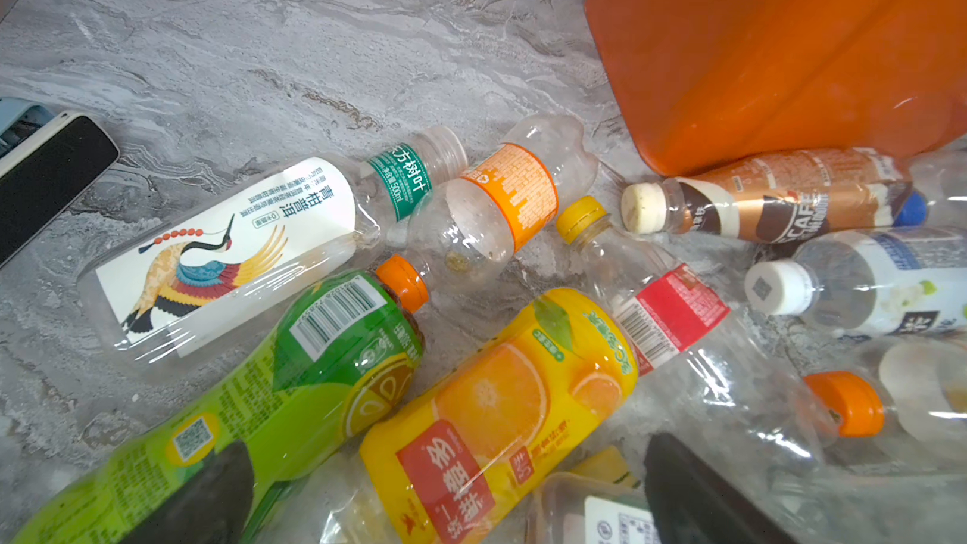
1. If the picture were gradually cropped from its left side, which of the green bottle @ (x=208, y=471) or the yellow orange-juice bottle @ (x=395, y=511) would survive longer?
the yellow orange-juice bottle
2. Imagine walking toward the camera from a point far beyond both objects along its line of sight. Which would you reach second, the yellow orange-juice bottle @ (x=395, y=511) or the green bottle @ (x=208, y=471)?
the green bottle
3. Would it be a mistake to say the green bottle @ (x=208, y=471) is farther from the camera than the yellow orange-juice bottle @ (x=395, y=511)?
yes
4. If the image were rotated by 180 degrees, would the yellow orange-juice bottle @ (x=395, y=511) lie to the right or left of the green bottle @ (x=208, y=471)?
left
